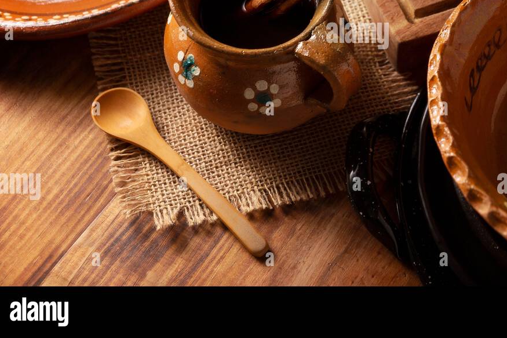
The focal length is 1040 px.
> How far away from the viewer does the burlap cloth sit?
~0.56 metres
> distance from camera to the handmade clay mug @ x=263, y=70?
~0.50 metres
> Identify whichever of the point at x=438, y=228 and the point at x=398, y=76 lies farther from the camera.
the point at x=398, y=76
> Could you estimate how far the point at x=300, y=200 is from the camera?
~0.55 metres
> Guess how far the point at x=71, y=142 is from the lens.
~0.56 metres
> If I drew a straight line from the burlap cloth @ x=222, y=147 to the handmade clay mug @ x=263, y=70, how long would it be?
~0.08 metres
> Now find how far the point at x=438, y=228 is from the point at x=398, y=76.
~0.12 metres
